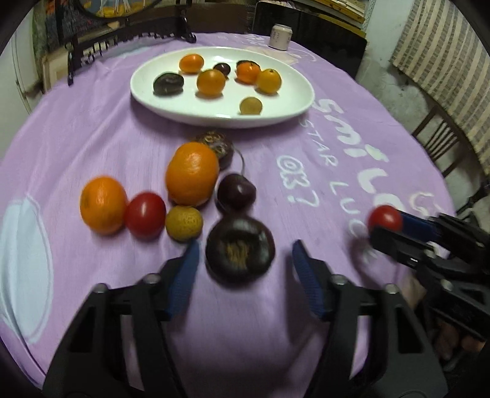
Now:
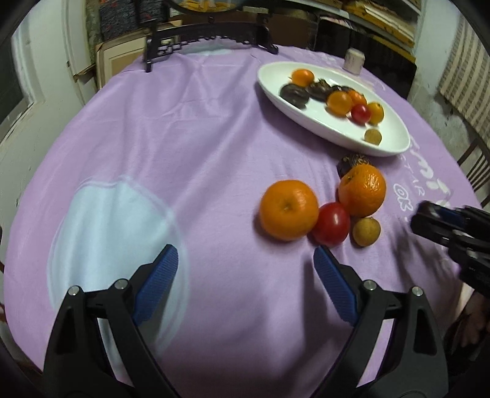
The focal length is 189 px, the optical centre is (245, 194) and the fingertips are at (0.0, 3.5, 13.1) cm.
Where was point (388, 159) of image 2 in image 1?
[277, 128]
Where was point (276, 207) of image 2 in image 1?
[82, 204]
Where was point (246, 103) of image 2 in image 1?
[118, 104]
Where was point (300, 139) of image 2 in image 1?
[160, 129]
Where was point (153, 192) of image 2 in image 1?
[38, 202]
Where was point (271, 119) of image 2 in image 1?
[140, 115]
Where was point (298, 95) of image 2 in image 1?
[169, 83]
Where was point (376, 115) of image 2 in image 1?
[268, 82]
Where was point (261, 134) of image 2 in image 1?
[122, 132]
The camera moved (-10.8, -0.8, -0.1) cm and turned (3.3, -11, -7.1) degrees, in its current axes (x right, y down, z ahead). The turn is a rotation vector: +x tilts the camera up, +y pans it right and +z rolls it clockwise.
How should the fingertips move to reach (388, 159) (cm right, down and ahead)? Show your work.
In image 1: (277, 128)
Lens distortion: too large to triangulate
Estimated depth ≈ 20.2 cm
Right of the camera ≈ 19.9 cm
Down from the camera ≈ -5.0 cm
From the fingertips = (right, down, depth) − fingertips = (19.9, -5.0, 20.2) − (0.0, 3.5, 13.1) = (19.9, -8.5, 7.1) cm
Would the fingertips close on that exact spot? no
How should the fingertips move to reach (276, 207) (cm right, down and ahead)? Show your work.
In image 1: (82, 204)
Lens distortion: too large to triangulate
Estimated depth ≈ 11.2 cm
Right of the camera = (x − centre x) × depth ÷ focal length = (276 − 245) × 11.2 ÷ 189 = 1.8 cm
Down from the camera = (y − centre y) × depth ÷ focal length = (207 − 194) × 11.2 ÷ 189 = 0.8 cm
From the fingertips = (right, down, depth) − fingertips = (1.8, 0.8, 11.2) − (0.0, 3.5, 13.1) = (1.8, -2.7, -1.9) cm
Would the fingertips close on that exact spot? no
